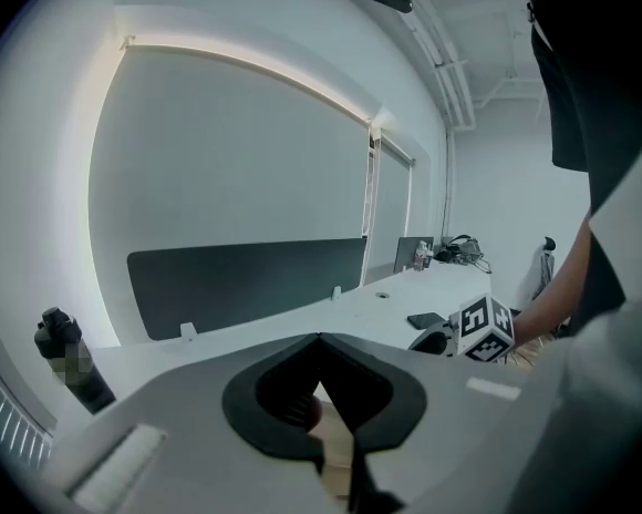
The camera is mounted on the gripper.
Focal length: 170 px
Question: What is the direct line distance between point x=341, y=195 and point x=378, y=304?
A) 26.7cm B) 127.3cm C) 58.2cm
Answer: C

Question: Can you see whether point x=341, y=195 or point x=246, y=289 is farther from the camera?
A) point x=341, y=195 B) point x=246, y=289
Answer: A

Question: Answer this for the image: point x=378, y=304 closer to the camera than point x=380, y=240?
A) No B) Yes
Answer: B

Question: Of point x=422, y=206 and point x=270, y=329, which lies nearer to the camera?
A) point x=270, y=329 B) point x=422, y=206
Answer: A

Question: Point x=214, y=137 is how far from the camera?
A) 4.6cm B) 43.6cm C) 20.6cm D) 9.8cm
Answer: B

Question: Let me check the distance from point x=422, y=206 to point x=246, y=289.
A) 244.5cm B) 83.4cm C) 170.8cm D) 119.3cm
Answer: C

